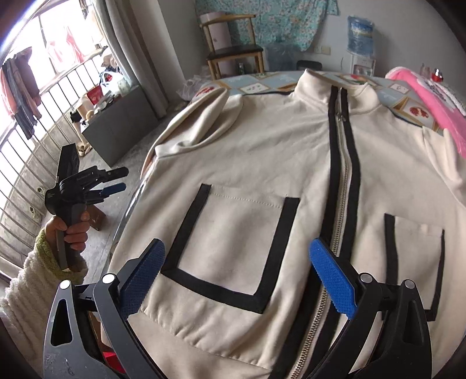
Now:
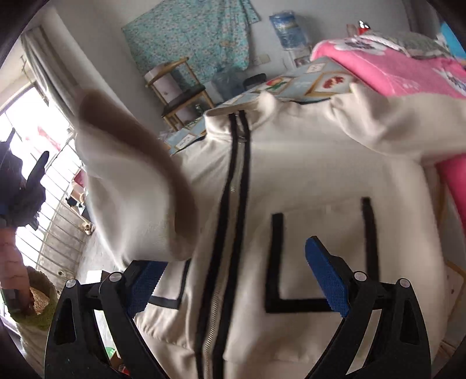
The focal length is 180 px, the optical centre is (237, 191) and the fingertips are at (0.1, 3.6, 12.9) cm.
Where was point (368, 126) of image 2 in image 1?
[449, 171]
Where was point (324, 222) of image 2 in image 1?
[419, 239]
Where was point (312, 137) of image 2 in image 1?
[409, 153]
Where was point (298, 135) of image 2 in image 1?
[396, 144]
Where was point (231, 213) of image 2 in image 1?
[344, 193]
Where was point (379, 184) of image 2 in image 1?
[451, 223]
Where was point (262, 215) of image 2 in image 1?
[373, 208]
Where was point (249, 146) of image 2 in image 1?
[350, 128]
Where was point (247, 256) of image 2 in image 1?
[358, 248]
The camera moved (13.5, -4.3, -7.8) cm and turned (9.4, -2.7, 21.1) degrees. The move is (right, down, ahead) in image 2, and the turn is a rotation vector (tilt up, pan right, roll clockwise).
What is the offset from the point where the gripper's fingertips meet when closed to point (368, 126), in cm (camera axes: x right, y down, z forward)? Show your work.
In image 1: (449, 171)
Lens distortion: too large to triangulate
Depth ≈ 21.5 cm
Right of the camera ≈ 20.9 cm
Down from the camera ≈ -10.3 cm
Offset = (right, down, depth) - fingertips = (20.9, -10.3, 21.5) - (0.1, 3.6, 12.9) = (20.8, -13.9, 8.6) cm
Between the fingers? no
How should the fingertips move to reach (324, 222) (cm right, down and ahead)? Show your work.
In image 1: (419, 239)
Lens distortion: too large to triangulate
Depth ≈ 18.5 cm
Right of the camera ≈ 9.8 cm
Down from the camera ≈ 3.6 cm
Offset = (right, down, depth) - fingertips = (9.8, 3.6, 18.5) - (0.1, 3.6, 12.9) = (9.7, 0.0, 5.6) cm
Between the fingers? no
